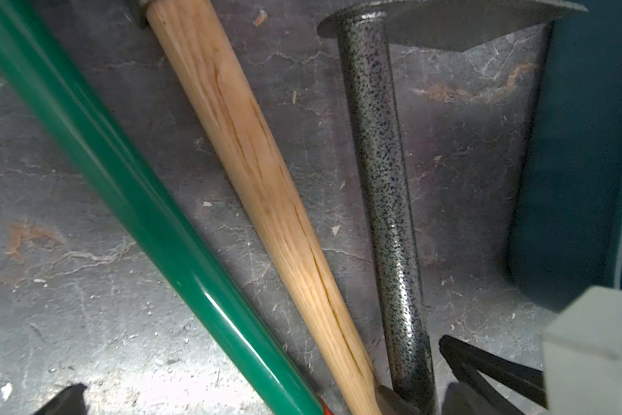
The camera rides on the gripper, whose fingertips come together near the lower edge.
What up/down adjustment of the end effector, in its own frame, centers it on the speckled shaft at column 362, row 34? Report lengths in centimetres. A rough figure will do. up: 8 centimetres
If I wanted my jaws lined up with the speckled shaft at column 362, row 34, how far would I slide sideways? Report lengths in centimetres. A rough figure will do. right: 4 centimetres
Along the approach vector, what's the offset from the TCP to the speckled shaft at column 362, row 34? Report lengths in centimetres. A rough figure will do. 11 centimetres
